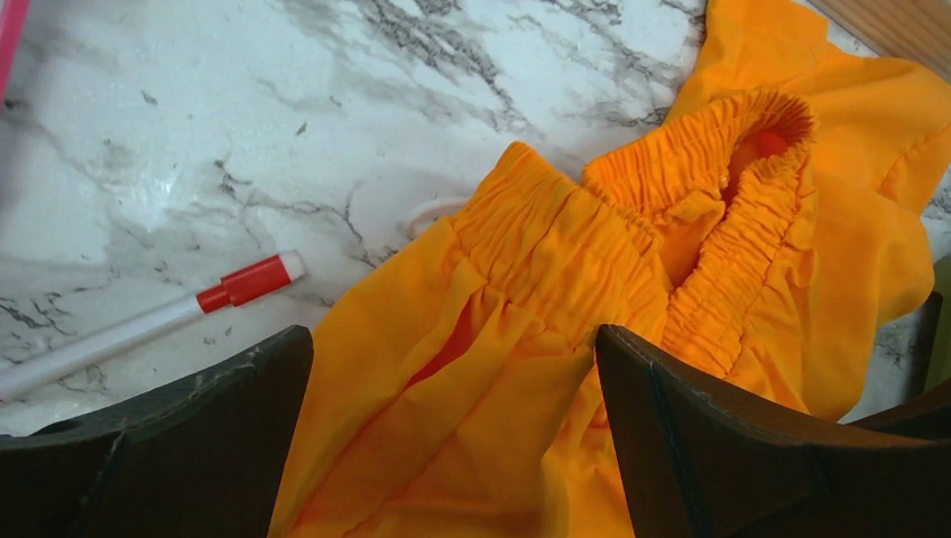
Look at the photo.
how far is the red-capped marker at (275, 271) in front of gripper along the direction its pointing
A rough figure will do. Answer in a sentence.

Depth-wise, along the approach, the red-capped marker at (275, 271) lies in front of the fingers by 43 millimetres.

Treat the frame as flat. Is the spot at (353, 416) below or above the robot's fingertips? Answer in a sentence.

In the frame, the spot at (353, 416) is below the robot's fingertips.

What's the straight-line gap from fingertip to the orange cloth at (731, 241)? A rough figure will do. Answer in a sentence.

The straight-line distance between the gripper tips and the orange cloth at (731, 241) is 169 millimetres.

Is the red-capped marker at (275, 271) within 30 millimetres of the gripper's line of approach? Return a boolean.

False

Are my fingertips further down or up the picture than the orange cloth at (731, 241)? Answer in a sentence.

In the picture, the fingertips appear further down.

